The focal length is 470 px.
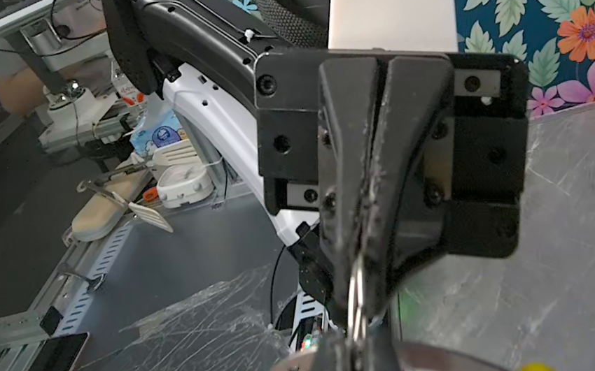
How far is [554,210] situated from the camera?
54.8 cm

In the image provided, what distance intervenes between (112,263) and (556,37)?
0.77 meters

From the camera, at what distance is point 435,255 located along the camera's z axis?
0.17 m

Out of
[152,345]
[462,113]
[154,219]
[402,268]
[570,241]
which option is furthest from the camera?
[154,219]

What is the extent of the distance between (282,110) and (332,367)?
106 millimetres

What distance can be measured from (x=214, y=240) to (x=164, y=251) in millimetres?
85

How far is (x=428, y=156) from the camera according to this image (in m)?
0.16

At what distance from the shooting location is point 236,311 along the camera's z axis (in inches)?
25.45

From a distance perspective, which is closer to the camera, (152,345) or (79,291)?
(152,345)

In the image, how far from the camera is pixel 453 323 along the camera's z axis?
1.681 ft

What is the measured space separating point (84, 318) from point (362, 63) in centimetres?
71.5

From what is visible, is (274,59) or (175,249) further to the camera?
(175,249)

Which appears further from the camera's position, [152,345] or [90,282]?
[90,282]

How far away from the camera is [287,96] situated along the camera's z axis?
0.17 m

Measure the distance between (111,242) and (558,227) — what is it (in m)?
0.69

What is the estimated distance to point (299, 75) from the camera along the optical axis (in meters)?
0.17

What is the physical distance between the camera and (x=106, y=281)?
2.618ft

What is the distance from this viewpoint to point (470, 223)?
6.82 inches

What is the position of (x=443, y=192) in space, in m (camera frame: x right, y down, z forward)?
(0.052, 0.002, 0.164)

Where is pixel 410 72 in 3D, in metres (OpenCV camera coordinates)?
(0.037, -0.034, 0.145)

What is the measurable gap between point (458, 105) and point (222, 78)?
0.23m

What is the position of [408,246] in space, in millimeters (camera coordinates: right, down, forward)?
(36, 17, 151)

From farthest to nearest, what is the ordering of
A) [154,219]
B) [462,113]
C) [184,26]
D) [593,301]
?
[154,219]
[593,301]
[184,26]
[462,113]
